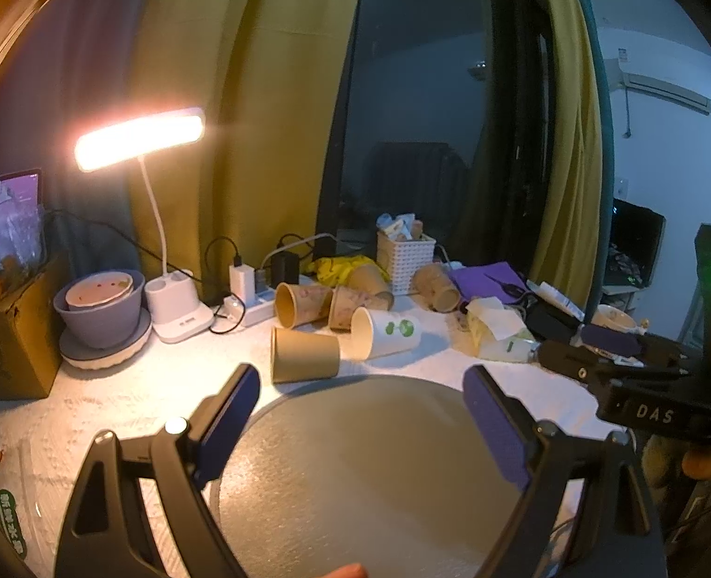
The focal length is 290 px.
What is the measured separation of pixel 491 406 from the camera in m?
0.088

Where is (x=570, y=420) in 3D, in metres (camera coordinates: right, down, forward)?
(0.283, 0.172, 0.266)

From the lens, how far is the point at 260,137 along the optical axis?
403mm

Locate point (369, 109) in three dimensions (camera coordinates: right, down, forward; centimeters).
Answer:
(3.3, -42.8, 58.3)

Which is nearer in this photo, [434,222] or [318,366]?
[318,366]

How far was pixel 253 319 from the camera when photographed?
447 mm

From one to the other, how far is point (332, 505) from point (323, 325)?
12.19 inches

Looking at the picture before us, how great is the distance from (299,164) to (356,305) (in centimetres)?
26.7

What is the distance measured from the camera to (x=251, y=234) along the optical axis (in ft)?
1.564

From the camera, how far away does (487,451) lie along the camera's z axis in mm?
240

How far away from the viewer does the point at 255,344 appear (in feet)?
1.314

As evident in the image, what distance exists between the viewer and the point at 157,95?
0.259 meters

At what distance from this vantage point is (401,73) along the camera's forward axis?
603mm

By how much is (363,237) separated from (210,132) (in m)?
0.437

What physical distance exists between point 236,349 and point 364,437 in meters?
0.225

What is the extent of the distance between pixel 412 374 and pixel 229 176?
416mm

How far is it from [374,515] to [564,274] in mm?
1152

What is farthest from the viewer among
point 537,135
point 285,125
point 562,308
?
point 537,135

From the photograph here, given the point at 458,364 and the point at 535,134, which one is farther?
the point at 535,134

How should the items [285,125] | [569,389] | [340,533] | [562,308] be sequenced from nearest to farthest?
1. [340,533]
2. [569,389]
3. [285,125]
4. [562,308]

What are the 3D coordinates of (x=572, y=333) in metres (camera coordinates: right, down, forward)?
(0.424, 0.086, 0.435)

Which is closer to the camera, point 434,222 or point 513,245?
point 434,222

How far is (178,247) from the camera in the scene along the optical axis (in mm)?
399
